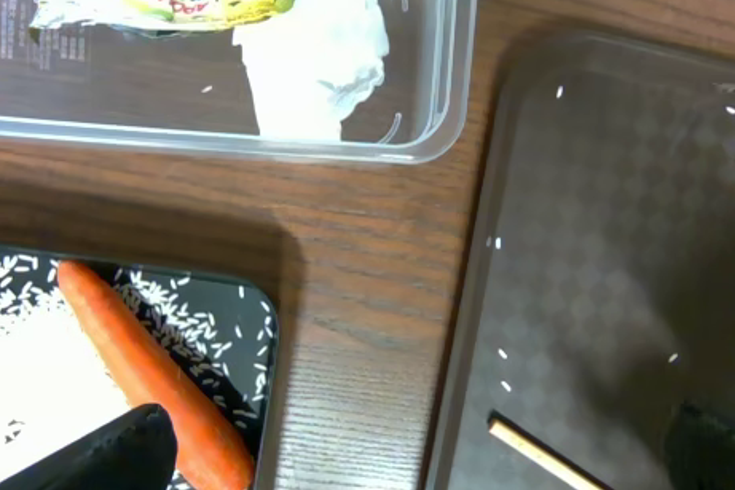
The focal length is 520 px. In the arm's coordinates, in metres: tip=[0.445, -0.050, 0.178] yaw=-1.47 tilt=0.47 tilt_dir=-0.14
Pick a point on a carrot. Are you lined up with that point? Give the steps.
Carrot: pixel (212, 462)
Where the gripper would land: (377, 307)
Offset right in the image ~ -0.078 m
Offset up in the image ~ -0.070 m
Image right, in the arm's axes = (cos(yaw), sin(yaw)) = (cos(-1.47), sin(-1.47)) = (0.101, -0.995)
Image up, in the arm's axes = (-sin(yaw), cos(yaw)) = (0.995, 0.101)
Move = offset right * image right + offset up * image up = -0.078 * (0.101, -0.995) + (-0.070) * (0.995, 0.101) = (-0.078, 0.071) m
Goal = tip + move = (0.445, -0.050) + (-0.078, 0.071) = (0.367, 0.021) m
Distance to move = sqrt((-0.078)**2 + 0.071**2) = 0.105 m
Lined up (within 0.02 m)? 0.105 >= 0.02, so no
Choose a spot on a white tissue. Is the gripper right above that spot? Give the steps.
White tissue: pixel (314, 50)
Where the gripper would land: (377, 307)
Offset right in the image ~ -0.032 m
Offset up in the image ~ 0.126 m
Image right, in the arm's axes = (cos(yaw), sin(yaw)) = (cos(-1.47), sin(-1.47)) = (0.101, -0.995)
Image up, in the arm's axes = (-sin(yaw), cos(yaw)) = (0.995, 0.101)
Move = offset right * image right + offset up * image up = -0.032 * (0.101, -0.995) + 0.126 * (0.995, 0.101) = (0.122, 0.045) m
Goal = tip + move = (0.445, -0.050) + (0.122, 0.045) = (0.567, -0.005) m
Distance to move = sqrt(0.122**2 + 0.045**2) = 0.130 m
Lined up (within 0.02 m)? 0.130 >= 0.02, so no
